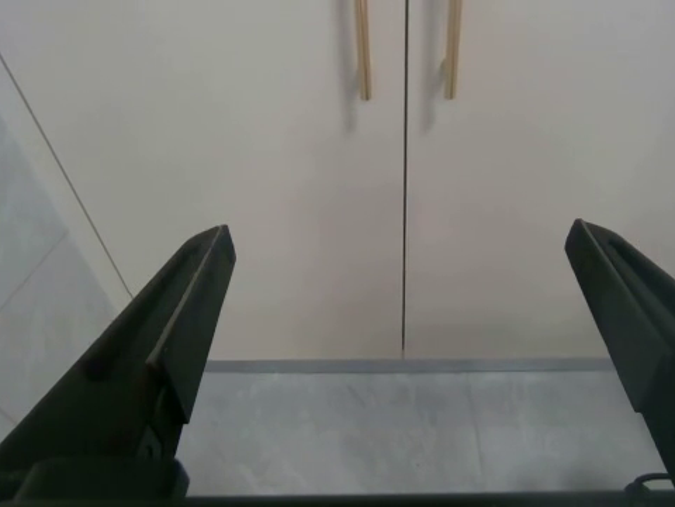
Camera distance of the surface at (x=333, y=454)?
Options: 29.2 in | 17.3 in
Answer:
29.2 in
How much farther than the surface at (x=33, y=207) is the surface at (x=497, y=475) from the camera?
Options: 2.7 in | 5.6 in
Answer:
5.6 in
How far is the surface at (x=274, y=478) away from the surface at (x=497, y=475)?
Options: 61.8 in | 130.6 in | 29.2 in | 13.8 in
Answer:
13.8 in
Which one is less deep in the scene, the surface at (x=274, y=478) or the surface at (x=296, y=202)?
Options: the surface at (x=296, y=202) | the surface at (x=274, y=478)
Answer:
the surface at (x=296, y=202)
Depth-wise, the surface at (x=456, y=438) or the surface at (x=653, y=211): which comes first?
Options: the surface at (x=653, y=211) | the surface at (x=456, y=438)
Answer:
the surface at (x=653, y=211)
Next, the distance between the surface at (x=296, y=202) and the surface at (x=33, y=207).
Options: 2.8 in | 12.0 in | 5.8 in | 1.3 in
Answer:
12.0 in
